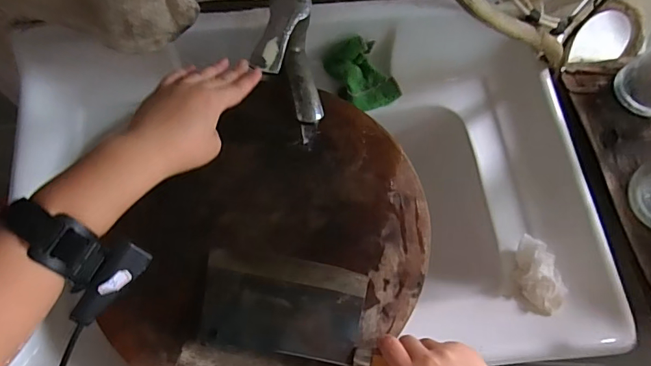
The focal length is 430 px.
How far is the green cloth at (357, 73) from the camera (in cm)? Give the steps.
Opposite edges: (340, 40), (378, 108)
Real size ≈ 10.8 cm
Size in pixels = √((378 − 340)² + (108 − 40)²) = 78 px
Depth = focal length × real size / size in pixels = 430 × 10.8 / 78 = 59.5 cm
